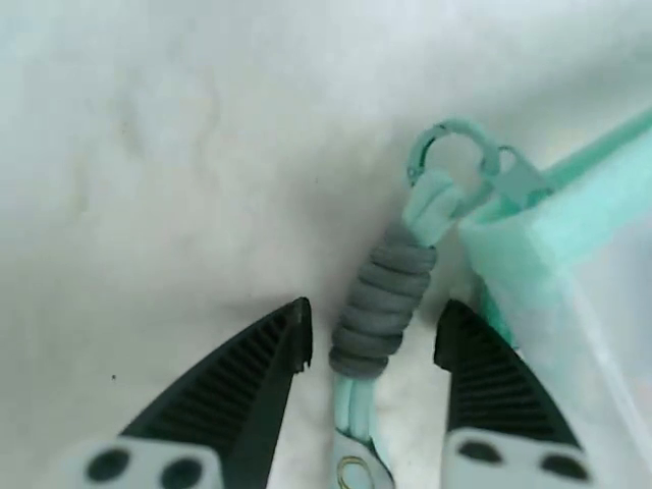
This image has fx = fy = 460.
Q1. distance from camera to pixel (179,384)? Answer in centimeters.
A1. It's about 9.5 cm away.

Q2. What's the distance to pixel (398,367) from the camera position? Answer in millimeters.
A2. It's about 152 mm away.

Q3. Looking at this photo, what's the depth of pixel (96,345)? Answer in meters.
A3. It's 0.137 m away.

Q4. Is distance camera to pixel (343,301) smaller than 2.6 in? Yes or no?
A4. no

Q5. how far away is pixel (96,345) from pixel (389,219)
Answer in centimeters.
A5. They're about 9.6 cm apart.

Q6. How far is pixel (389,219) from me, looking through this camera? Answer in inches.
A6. Approximately 5.6 in.

